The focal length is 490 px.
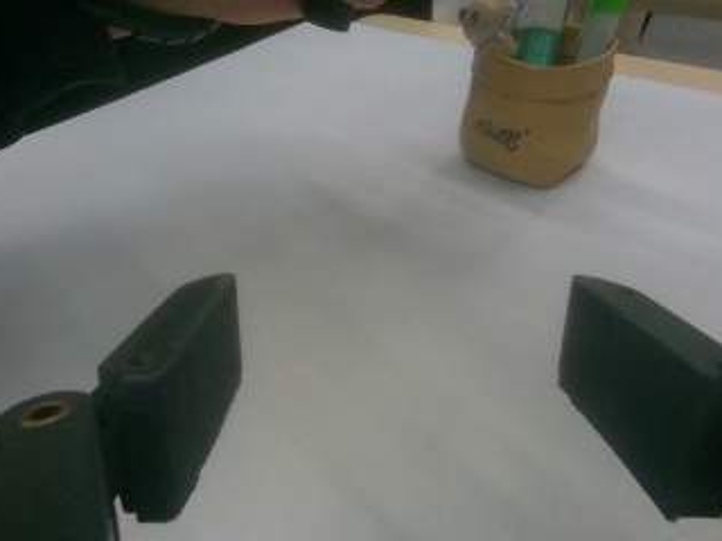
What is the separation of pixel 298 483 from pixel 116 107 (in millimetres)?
441

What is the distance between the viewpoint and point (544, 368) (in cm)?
21.2

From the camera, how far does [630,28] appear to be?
197.0 cm

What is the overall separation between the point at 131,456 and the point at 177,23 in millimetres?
226

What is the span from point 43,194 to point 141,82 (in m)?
0.22

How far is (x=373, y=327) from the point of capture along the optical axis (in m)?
0.24

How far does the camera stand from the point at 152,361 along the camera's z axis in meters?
0.07

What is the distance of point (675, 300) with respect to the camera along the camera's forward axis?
23.1cm

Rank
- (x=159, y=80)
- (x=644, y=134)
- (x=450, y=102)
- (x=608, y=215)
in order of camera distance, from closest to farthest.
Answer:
1. (x=608, y=215)
2. (x=644, y=134)
3. (x=450, y=102)
4. (x=159, y=80)

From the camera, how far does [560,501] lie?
0.565 feet

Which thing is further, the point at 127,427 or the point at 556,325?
the point at 556,325

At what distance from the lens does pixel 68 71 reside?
238 millimetres

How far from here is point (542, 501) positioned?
173 millimetres

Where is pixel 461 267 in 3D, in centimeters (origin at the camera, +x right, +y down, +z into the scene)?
(5.4, -0.2, 26.5)

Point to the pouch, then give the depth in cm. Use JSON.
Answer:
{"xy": [535, 125], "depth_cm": 27.9}

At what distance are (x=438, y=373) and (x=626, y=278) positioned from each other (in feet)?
0.36

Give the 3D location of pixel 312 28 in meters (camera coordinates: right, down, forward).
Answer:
(-0.059, -0.293, 0.589)

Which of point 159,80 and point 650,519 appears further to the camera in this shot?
point 159,80
